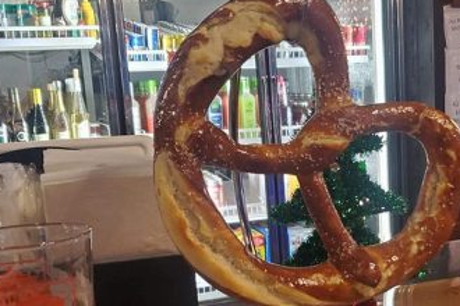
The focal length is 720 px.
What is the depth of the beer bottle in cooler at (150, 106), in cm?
309.4
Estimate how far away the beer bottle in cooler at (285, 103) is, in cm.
330.5
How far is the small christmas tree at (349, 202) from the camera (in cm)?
109.6
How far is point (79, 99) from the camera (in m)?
3.033
